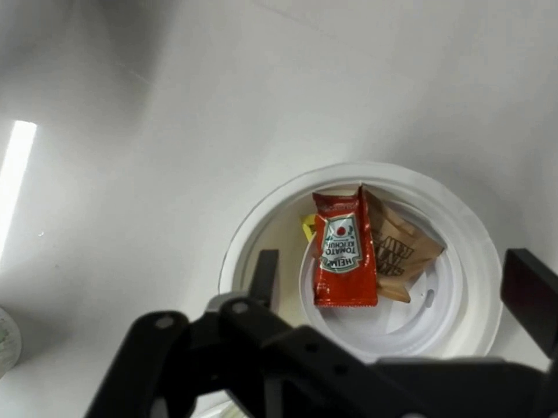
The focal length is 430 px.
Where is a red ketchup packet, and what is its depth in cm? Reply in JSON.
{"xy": [346, 267], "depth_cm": 22.9}
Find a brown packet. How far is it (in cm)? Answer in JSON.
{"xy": [407, 250], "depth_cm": 23.4}
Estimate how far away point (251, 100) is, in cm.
26.0
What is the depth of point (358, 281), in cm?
23.0
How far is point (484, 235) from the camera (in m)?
0.22
